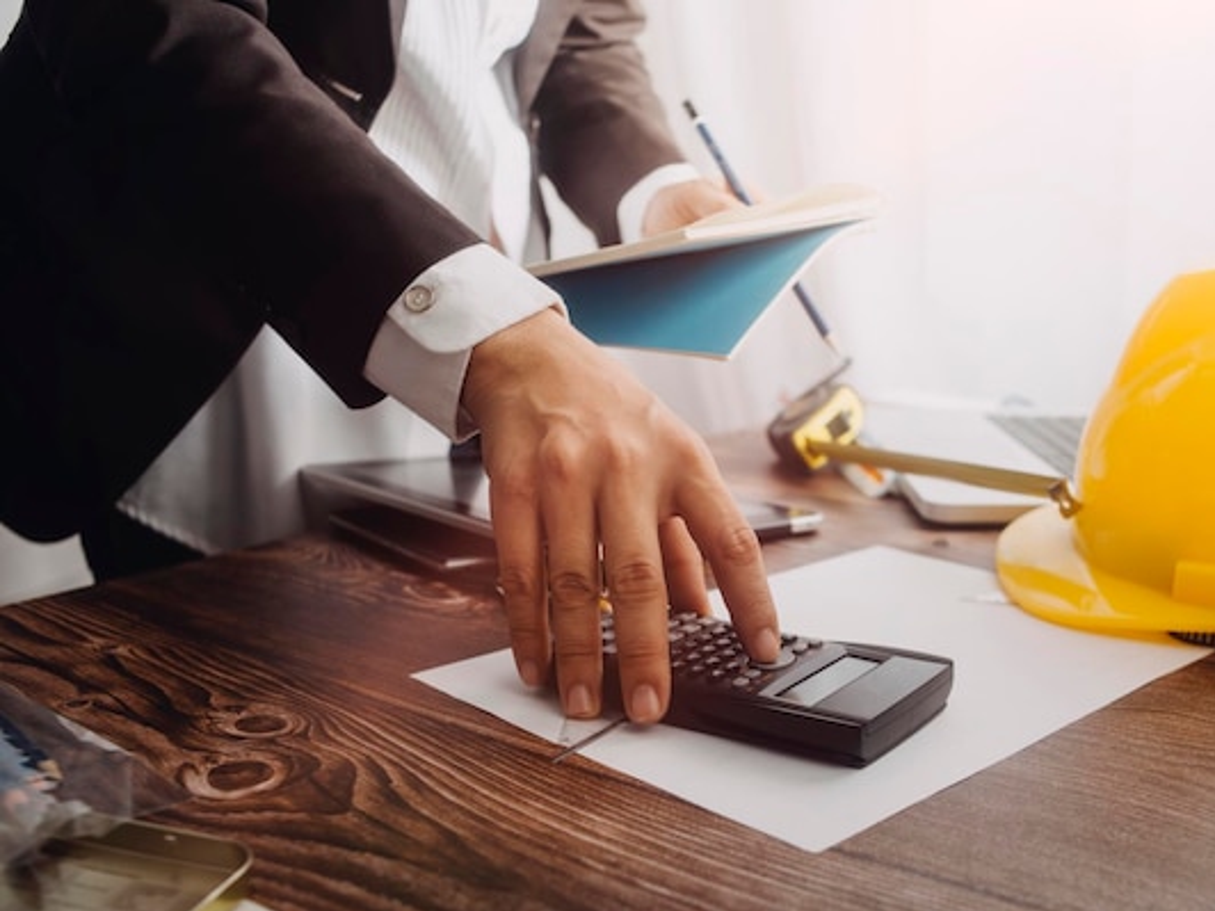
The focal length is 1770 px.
### I'd like the distance from the camera to the white shirt cuff at (x=451, y=332). Use centimeters. Round it.
71 cm

